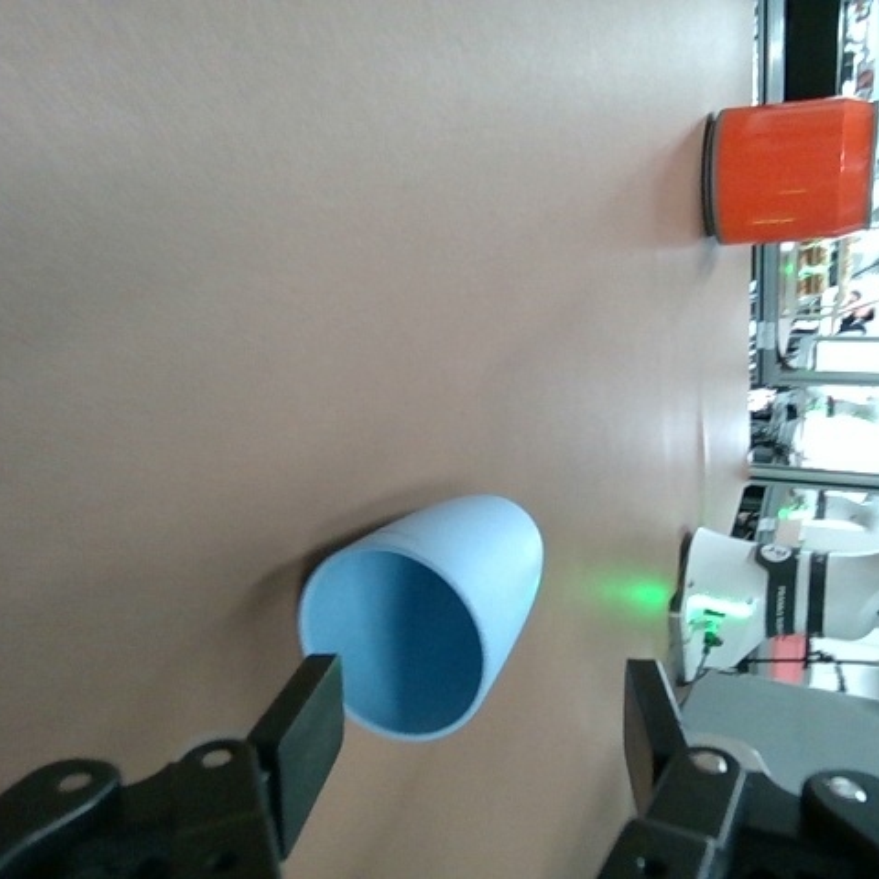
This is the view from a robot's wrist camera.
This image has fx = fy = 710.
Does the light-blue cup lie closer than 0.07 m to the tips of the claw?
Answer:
nope
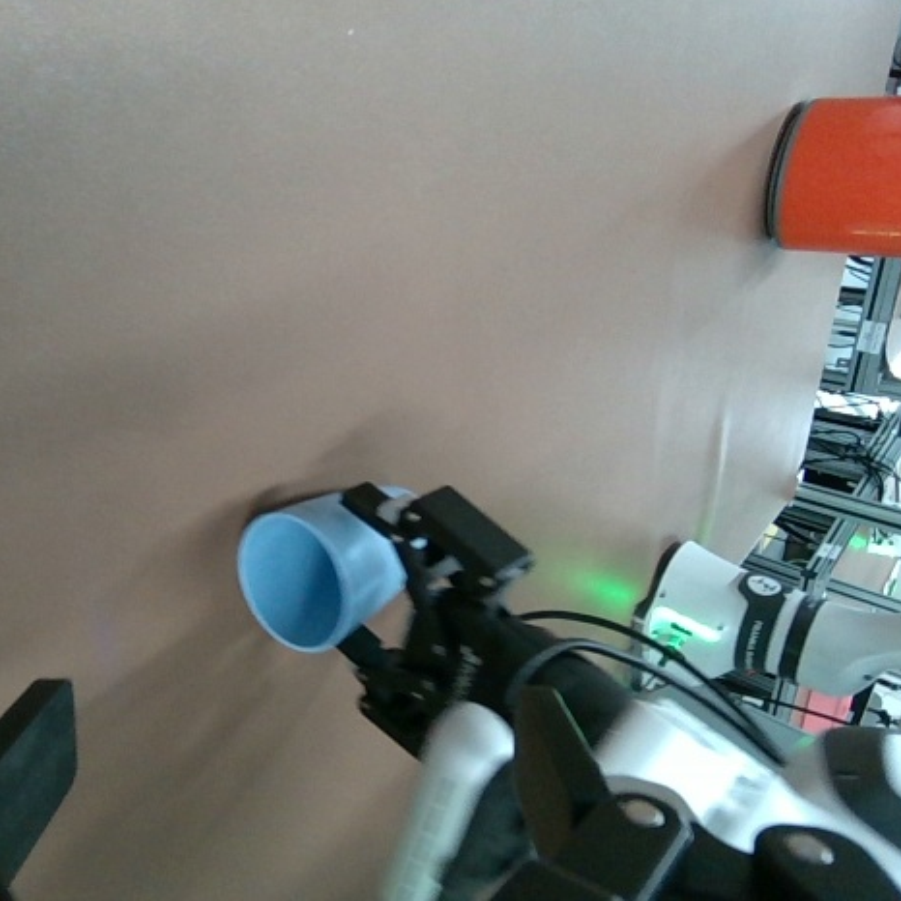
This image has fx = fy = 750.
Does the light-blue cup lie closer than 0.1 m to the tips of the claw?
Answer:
nope
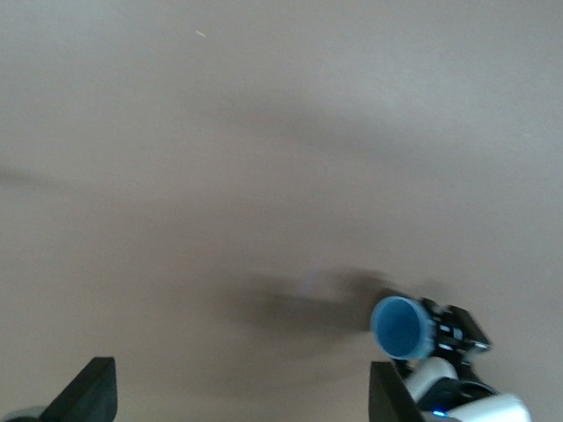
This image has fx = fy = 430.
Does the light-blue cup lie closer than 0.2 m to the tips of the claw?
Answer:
nope
